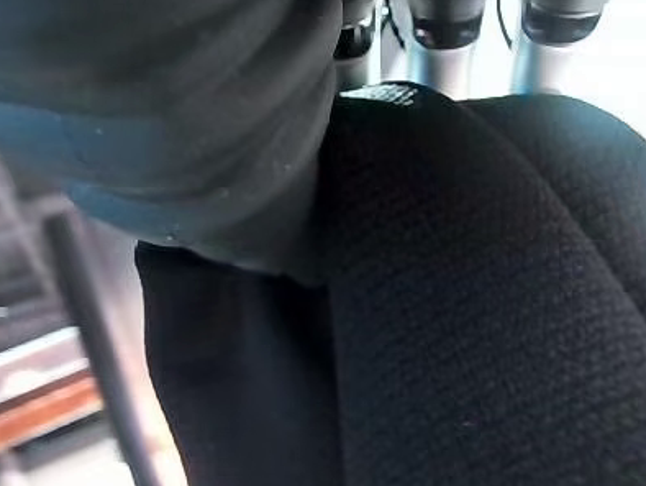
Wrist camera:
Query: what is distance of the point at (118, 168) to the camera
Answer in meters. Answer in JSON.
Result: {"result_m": 0.062}
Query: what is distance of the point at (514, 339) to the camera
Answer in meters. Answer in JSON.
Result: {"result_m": 0.060}
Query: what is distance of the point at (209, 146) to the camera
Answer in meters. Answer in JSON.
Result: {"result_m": 0.062}
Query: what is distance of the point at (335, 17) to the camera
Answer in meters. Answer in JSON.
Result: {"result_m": 0.068}
